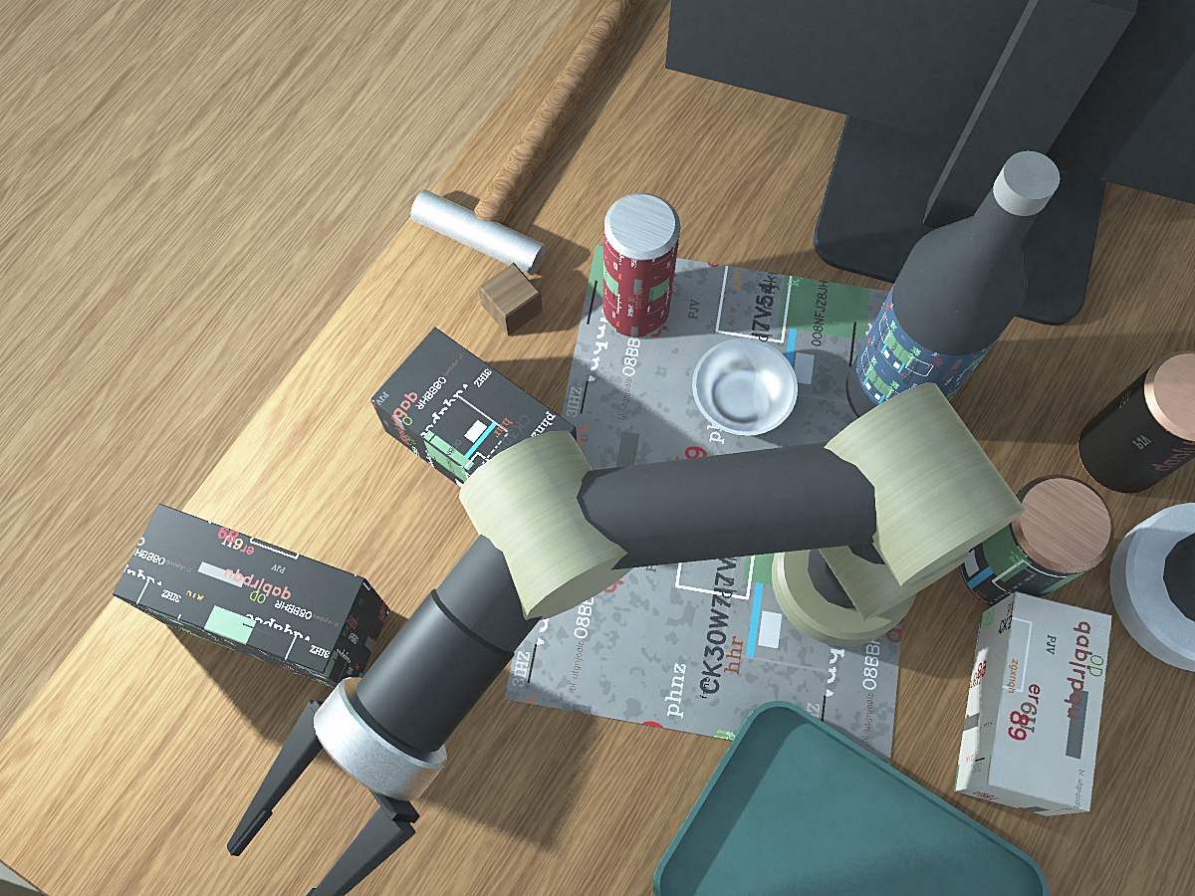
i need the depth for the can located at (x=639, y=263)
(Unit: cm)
around 80.3 centimetres
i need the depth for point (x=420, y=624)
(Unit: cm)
around 66.4 centimetres
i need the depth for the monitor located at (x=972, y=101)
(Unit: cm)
around 83.5 centimetres
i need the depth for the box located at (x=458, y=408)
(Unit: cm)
around 82.8 centimetres
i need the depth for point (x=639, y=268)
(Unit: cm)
around 81.0 centimetres
